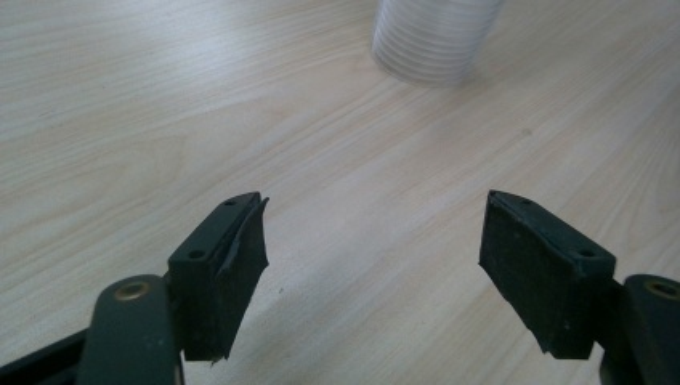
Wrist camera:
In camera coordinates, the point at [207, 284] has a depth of 0.067 meters.
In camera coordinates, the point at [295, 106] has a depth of 0.195 meters.
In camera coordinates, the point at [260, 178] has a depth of 0.166 meters.
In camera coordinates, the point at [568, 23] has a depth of 0.298 meters.
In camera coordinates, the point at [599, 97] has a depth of 0.245 meters.
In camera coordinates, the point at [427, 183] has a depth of 0.179 meters.
